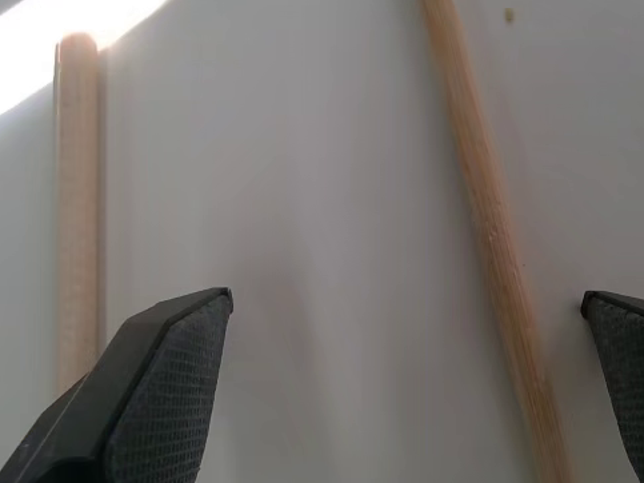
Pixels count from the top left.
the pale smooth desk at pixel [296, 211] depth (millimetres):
115
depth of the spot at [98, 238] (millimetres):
123
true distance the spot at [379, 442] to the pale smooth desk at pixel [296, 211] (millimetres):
51
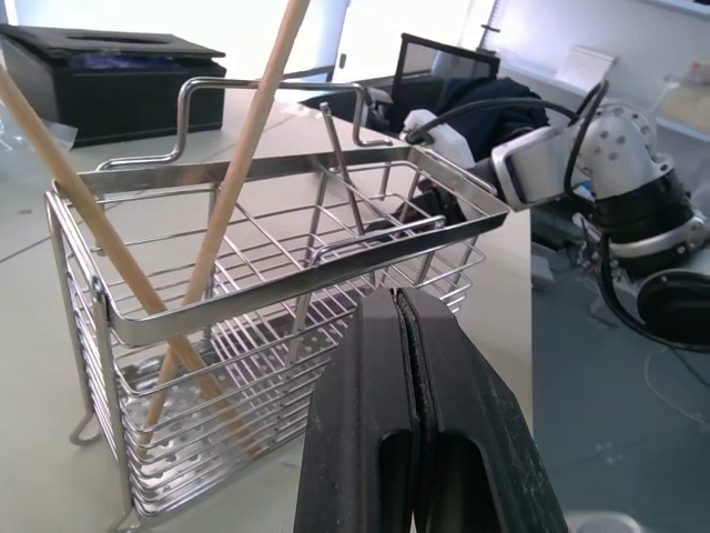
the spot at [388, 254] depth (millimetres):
194
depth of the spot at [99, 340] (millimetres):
136
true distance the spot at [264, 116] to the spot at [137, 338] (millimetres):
103
